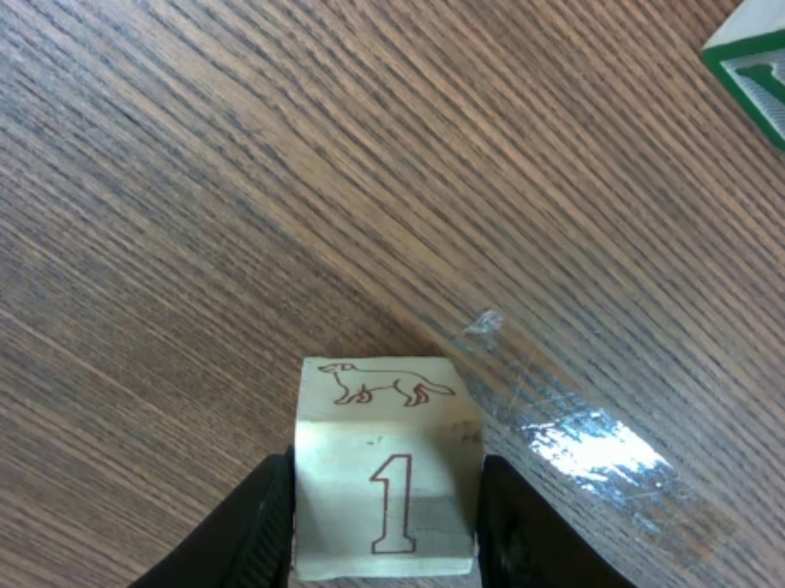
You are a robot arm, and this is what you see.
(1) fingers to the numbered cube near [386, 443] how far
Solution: 0.5 inches from the fingertips.
